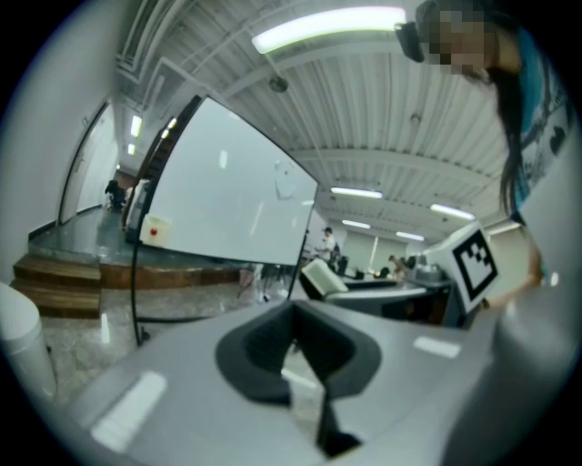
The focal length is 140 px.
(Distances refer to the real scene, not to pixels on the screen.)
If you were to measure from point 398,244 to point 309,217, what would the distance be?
5.506 metres

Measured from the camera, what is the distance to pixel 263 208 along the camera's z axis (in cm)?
96.6

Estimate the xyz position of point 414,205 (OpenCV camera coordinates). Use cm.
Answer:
(341.1, -75.4, 307.8)

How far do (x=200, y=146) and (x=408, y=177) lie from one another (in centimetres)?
339.8

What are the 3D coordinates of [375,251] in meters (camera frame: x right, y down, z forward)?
(3.552, 0.847, 5.375)

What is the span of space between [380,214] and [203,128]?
17.398 ft

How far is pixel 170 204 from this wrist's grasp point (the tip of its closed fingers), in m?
0.786

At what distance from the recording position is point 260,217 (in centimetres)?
96.1

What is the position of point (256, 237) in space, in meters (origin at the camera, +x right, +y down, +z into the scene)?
(-0.256, 0.036, 0.963)

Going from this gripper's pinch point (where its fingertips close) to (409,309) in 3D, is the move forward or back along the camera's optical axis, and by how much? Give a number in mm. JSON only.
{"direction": "back", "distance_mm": 22}

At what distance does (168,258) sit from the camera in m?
1.525

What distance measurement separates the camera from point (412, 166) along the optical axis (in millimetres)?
1705

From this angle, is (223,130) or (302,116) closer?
(223,130)

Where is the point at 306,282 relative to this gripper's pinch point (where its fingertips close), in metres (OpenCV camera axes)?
(0.007, 0.004, 0.039)

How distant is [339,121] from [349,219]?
3.811 metres

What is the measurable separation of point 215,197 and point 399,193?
12.862 feet

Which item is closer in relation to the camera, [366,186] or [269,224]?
[269,224]

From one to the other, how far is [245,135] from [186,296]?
1.944 metres

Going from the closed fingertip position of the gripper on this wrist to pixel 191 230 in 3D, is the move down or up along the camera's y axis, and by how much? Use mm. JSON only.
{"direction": "up", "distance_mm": 61}

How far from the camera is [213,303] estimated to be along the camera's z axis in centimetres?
151.7

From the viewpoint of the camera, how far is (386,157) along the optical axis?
6.182ft

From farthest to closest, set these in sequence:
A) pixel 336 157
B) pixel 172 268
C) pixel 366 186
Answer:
pixel 366 186
pixel 336 157
pixel 172 268

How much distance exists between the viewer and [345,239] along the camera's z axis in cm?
588.5

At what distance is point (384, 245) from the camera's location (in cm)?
515.2

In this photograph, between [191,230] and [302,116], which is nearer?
[191,230]

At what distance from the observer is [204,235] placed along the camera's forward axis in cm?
70.0

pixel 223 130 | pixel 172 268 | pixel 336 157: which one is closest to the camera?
pixel 223 130
